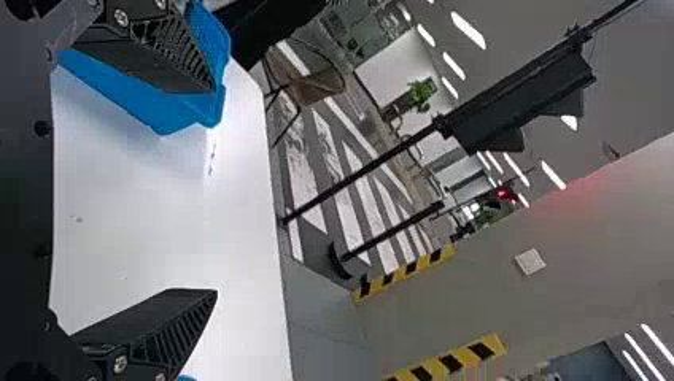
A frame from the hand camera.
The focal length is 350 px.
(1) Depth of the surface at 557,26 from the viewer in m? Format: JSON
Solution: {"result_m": 3.44}
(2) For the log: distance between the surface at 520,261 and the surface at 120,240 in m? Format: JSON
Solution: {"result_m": 2.15}
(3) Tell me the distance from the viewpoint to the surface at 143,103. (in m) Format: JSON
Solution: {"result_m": 0.40}
